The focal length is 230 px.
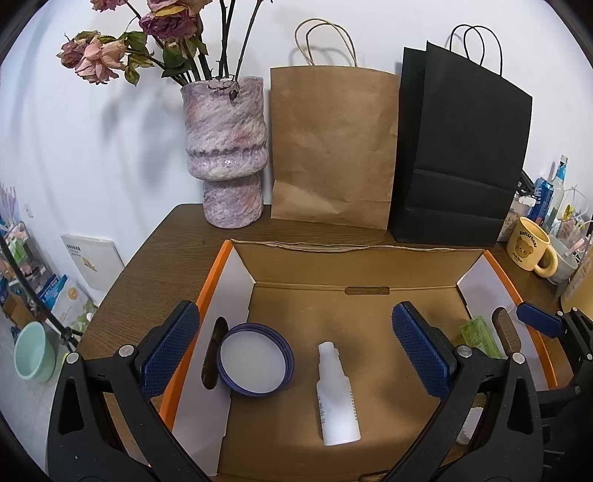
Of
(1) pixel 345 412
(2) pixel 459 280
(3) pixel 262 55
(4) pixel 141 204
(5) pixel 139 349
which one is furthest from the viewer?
(4) pixel 141 204

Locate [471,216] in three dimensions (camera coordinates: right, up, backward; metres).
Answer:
(0.312, 0.033, -0.315)

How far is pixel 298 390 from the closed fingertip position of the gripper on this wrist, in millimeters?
109

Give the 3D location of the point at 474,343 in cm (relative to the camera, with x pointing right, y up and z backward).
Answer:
(19.1, -11.5, -16.6)

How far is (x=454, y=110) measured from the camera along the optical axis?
23.1 centimetres

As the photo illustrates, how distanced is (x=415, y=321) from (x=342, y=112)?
307 mm

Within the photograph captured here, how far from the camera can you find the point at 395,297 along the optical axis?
0.256 metres

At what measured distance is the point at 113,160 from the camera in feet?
1.353

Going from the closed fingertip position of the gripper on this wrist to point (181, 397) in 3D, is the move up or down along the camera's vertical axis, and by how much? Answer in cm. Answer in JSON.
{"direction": "down", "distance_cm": 7.0}

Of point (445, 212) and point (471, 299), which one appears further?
point (445, 212)

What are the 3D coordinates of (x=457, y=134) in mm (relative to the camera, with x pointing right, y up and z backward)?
(240, 148, -249)

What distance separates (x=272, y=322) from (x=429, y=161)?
0.300m

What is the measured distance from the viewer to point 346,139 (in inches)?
12.53

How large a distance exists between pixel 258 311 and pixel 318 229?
18.2 centimetres

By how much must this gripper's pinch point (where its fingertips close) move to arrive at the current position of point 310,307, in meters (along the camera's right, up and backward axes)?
(0.018, -0.046, -0.116)

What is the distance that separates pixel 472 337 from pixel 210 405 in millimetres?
260

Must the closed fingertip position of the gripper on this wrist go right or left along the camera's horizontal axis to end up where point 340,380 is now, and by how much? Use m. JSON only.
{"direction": "right", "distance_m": 0.037}

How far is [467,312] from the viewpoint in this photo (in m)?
0.223

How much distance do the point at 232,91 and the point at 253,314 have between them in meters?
0.268

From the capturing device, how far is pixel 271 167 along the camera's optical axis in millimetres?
393

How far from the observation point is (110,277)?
668mm

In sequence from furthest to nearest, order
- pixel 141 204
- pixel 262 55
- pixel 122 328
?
pixel 141 204 > pixel 262 55 > pixel 122 328

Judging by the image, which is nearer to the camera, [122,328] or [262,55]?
[122,328]

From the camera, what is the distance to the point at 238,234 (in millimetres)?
363

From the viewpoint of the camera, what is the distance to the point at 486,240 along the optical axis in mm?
337

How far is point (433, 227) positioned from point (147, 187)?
1.984ft

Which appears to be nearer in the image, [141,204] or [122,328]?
[122,328]
